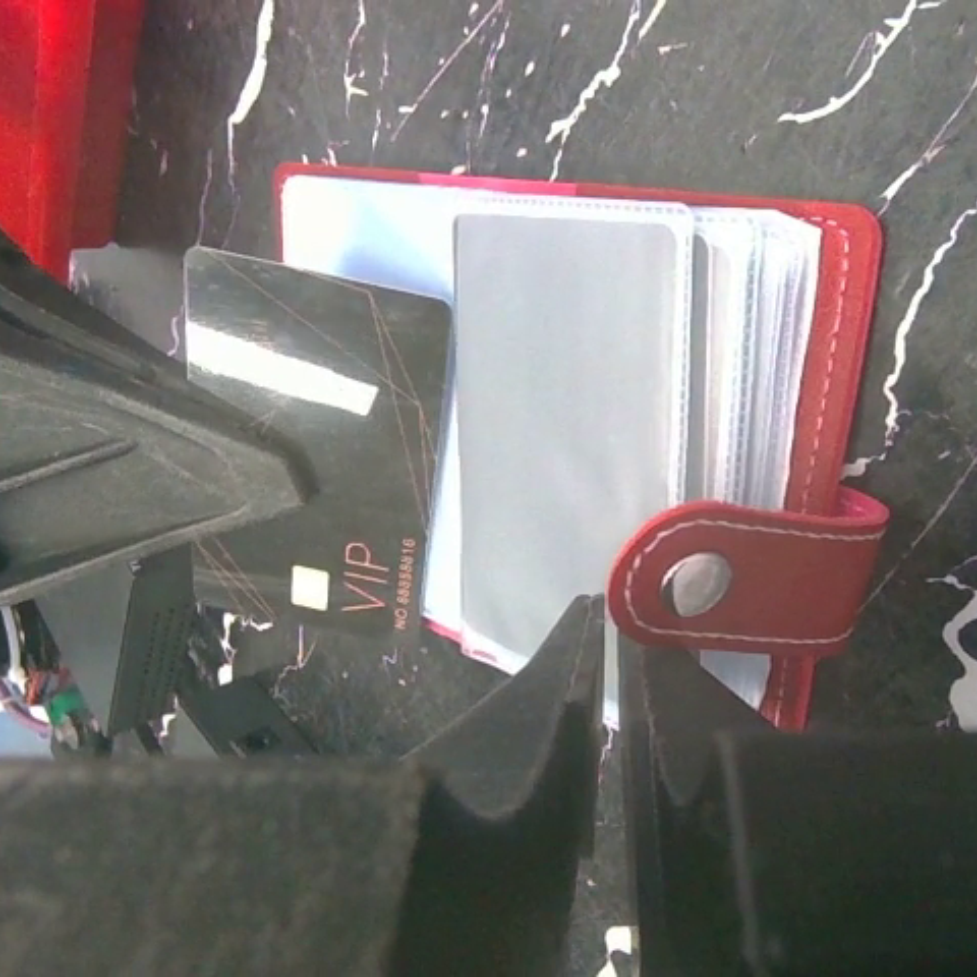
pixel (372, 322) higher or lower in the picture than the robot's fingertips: Higher.
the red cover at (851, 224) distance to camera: 12.6 centimeters.
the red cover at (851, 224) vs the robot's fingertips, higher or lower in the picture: Higher.
